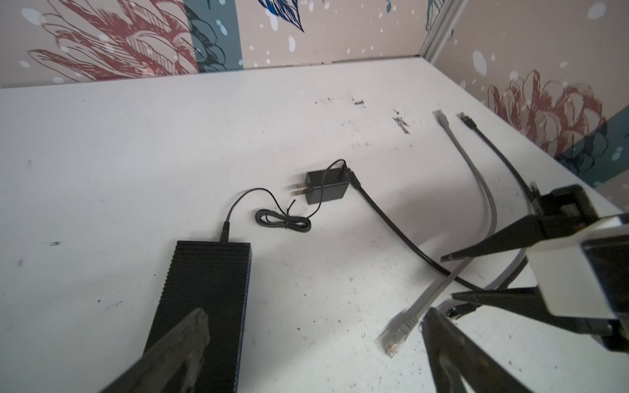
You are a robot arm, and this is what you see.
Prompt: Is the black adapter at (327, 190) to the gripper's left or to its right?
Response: right

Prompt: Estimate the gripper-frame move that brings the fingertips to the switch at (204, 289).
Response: 8.9 centimetres left, 6.3 centimetres down, 7.0 centimetres forward.

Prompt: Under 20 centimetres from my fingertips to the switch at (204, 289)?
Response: Yes.

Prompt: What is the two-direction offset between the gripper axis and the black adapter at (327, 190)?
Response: 2.0 centimetres right, 3.1 centimetres down.

